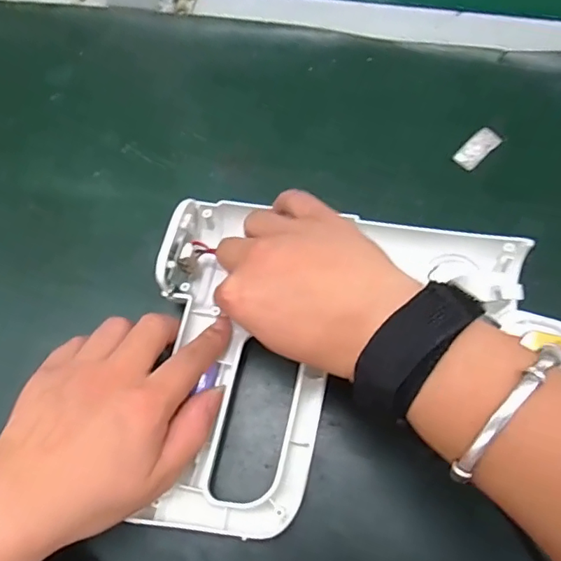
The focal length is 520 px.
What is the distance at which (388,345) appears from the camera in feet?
0.68

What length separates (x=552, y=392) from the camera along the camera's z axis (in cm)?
18.9

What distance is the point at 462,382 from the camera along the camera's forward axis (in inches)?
7.73

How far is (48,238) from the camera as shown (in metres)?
0.35

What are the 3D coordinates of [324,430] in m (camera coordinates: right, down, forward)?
(0.025, 0.086, 0.295)

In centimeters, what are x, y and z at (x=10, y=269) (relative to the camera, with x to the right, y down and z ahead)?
(-17.9, -0.7, 34.2)

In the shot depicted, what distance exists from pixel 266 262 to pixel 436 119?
207 millimetres

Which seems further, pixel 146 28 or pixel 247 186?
pixel 146 28

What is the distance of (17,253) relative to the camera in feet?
1.13

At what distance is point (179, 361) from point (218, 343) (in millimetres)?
27

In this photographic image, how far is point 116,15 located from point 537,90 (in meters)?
0.33

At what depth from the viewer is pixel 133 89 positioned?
387 mm

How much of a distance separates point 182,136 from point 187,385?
0.647 feet

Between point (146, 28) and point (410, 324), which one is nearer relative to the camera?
point (410, 324)

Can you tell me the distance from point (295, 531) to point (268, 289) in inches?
5.45

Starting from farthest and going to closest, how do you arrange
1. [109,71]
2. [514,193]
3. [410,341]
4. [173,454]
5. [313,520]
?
[109,71], [514,193], [313,520], [173,454], [410,341]

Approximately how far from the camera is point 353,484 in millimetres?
285

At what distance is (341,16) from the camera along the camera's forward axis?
0.41 meters

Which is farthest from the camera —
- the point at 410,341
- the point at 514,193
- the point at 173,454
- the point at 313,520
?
the point at 514,193

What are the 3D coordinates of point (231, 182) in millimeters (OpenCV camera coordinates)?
(-34, -69, 363)

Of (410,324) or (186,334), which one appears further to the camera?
(186,334)

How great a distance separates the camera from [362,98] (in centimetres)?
38.3

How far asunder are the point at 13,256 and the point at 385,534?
288mm
